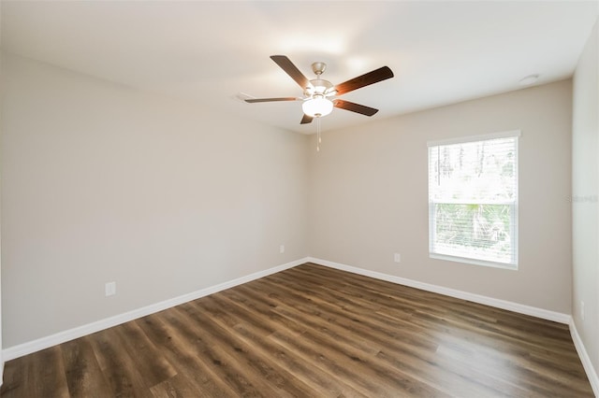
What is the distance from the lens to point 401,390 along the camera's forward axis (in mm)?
1796

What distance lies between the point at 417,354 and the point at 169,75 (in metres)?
3.47

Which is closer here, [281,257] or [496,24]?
[496,24]

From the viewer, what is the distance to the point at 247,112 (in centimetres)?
369

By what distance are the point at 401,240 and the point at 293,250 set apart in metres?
1.95

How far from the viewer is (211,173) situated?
3553 mm

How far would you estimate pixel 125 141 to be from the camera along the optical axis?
2789 millimetres

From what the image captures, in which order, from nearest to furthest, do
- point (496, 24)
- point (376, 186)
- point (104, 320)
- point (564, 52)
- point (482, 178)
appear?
1. point (496, 24)
2. point (564, 52)
3. point (104, 320)
4. point (482, 178)
5. point (376, 186)

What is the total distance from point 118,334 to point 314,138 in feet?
13.5

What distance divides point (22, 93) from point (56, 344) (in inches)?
88.9

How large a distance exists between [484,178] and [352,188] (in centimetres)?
187

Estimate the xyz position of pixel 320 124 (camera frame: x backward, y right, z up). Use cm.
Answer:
(-434, 36, 126)

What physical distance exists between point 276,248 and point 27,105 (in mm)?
3449

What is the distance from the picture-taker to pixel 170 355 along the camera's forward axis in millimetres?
2188

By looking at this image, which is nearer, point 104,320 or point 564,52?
point 564,52

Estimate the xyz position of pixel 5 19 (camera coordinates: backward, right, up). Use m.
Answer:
(-1.75, -2.01, 1.23)

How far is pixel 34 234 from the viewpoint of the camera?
226 cm

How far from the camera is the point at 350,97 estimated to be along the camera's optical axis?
3.12 meters

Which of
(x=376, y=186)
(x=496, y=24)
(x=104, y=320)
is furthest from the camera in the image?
(x=376, y=186)

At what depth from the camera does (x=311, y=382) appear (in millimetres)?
1869

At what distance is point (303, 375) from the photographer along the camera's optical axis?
1.95m

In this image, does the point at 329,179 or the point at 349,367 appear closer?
the point at 349,367

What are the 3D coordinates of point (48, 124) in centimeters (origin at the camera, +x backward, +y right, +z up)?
(-233, -229, 68)
